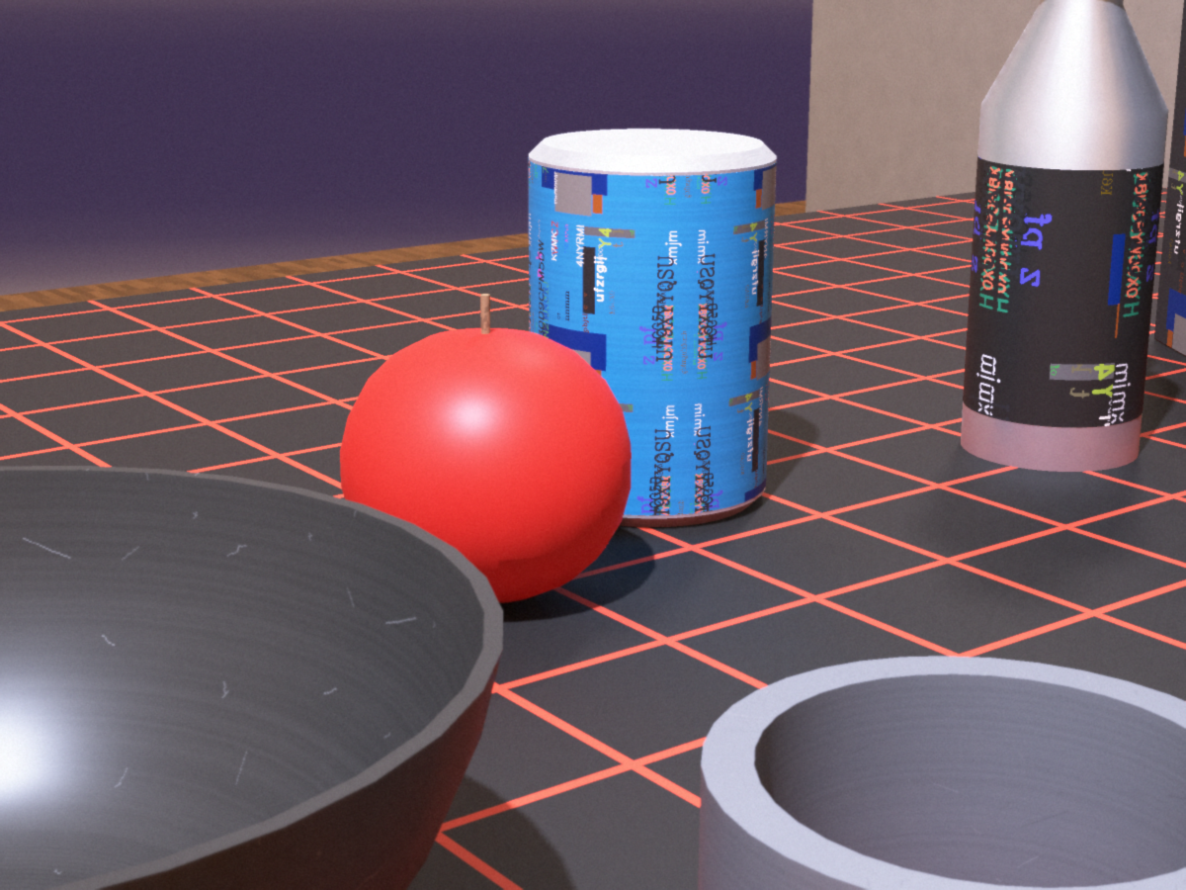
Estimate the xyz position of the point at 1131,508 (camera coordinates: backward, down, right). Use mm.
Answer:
(-587, 20, 166)

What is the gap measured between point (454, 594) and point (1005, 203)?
34.4 cm

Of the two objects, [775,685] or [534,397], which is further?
[534,397]

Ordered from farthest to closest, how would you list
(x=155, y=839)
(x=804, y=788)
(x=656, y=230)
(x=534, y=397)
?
1. (x=656, y=230)
2. (x=534, y=397)
3. (x=155, y=839)
4. (x=804, y=788)

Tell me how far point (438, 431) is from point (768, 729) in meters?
0.175

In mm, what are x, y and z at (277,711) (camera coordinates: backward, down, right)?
(-359, 50, -59)

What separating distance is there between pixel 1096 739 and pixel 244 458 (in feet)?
1.209

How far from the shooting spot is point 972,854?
1.135 feet

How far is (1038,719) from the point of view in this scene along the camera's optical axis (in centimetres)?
33.6

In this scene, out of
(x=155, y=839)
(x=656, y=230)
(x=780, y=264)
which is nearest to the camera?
(x=155, y=839)

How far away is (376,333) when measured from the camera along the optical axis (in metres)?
0.818

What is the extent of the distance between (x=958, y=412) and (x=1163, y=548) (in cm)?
15.4

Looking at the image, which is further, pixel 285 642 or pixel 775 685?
pixel 285 642

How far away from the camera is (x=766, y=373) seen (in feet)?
1.888

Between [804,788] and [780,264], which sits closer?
[804,788]

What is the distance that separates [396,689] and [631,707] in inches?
4.44

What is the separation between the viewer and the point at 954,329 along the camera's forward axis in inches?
32.76

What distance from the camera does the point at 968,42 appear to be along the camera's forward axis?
4.741 m

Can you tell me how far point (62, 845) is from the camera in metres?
0.358

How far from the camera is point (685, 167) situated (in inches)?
21.10

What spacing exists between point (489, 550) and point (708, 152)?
0.471ft

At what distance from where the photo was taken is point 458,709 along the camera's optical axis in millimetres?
268

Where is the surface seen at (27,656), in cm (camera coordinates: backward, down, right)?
(-37.5, 4.2, -11.1)
